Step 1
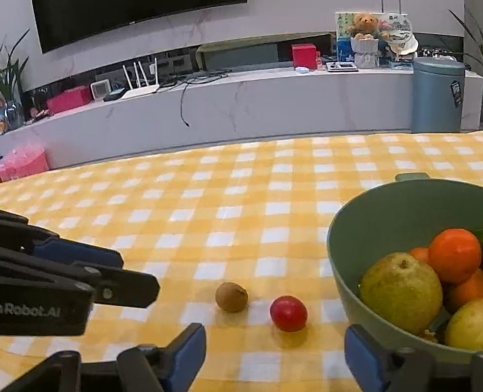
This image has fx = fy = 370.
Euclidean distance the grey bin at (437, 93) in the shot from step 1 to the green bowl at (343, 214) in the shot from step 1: 4.8 ft
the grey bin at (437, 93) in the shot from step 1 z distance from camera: 4.7 ft
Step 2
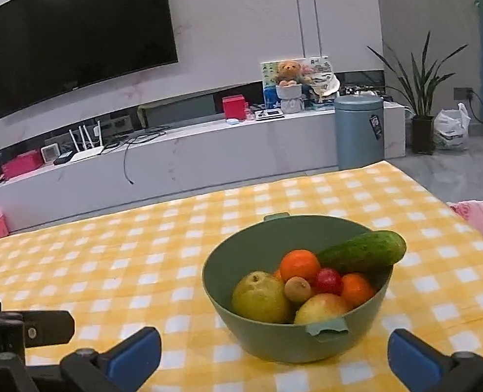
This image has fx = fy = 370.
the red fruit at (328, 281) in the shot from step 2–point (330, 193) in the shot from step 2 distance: 1.2 ft
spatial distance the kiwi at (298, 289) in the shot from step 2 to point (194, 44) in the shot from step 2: 6.3 ft
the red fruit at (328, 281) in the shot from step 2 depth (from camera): 1.2 ft
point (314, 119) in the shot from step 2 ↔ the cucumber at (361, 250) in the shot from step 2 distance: 5.4 ft
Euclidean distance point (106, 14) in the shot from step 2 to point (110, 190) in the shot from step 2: 3.3 ft
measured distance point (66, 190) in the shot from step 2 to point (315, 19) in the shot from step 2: 5.7 ft
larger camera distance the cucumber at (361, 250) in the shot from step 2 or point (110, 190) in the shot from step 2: Point (110, 190) in the shot from step 2
